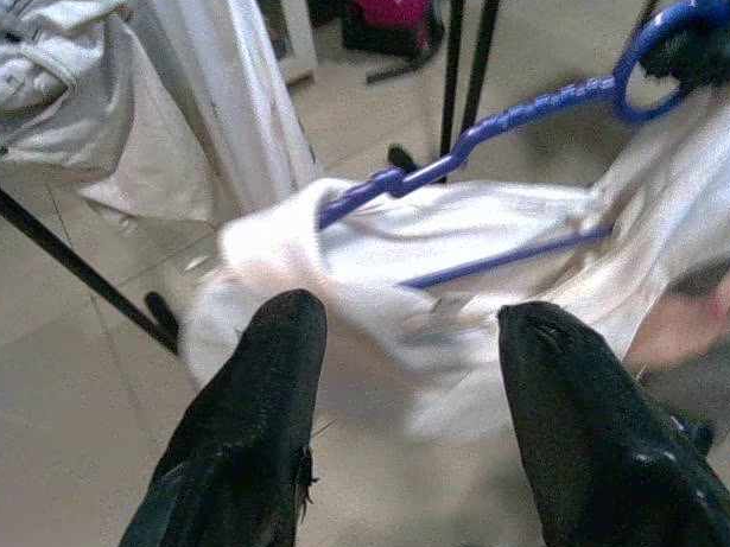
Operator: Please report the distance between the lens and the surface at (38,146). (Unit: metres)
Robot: 0.430 m.
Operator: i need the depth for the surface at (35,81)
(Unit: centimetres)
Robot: The surface at (35,81) sits about 37.9 cm away.
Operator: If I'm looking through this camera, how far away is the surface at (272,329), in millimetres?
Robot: Its depth is about 81 mm.
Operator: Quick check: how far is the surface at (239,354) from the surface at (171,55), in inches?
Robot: Close to 19.2 in.
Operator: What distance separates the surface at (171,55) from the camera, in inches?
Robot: 18.6 in.
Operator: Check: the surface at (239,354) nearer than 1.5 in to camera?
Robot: no
